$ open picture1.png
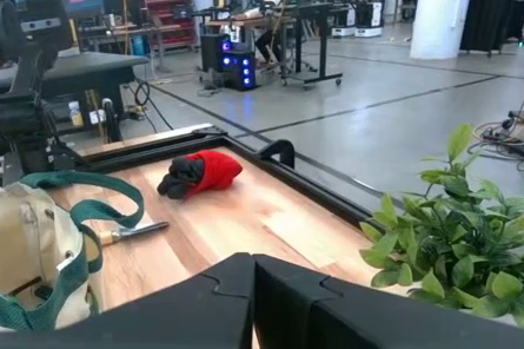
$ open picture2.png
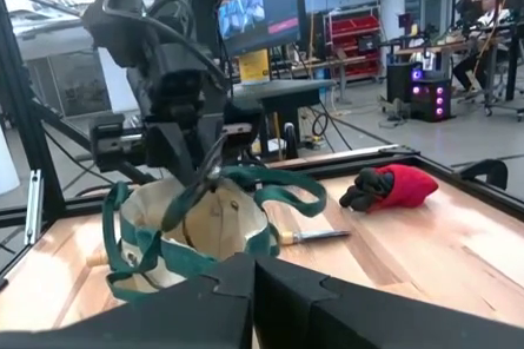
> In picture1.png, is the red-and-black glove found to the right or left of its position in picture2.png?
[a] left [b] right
a
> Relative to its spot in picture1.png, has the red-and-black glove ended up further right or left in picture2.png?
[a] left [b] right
b
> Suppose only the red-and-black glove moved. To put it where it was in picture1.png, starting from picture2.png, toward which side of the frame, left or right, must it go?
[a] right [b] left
b
